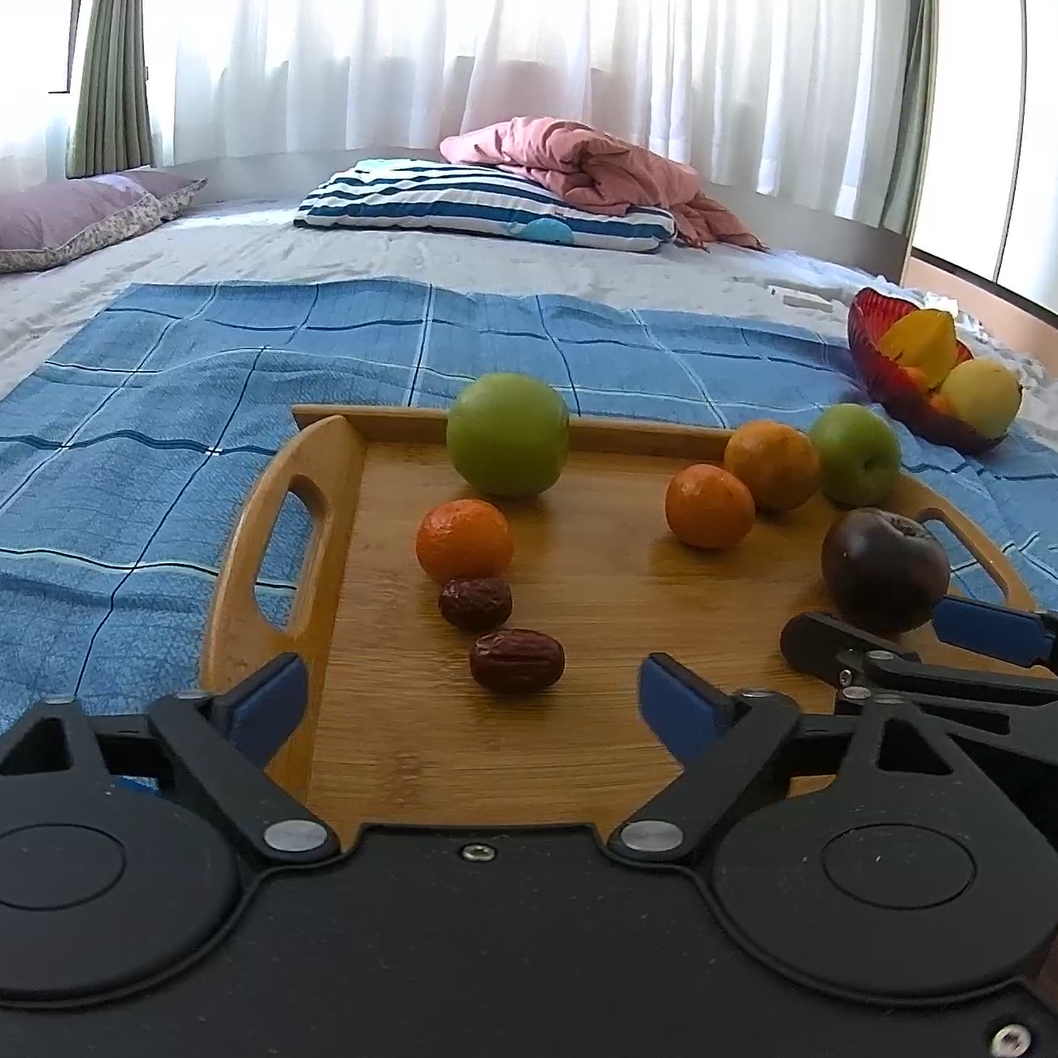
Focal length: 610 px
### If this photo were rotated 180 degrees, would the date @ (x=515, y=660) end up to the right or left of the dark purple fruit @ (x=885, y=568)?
right

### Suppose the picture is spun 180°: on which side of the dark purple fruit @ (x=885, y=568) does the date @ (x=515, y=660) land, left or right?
right

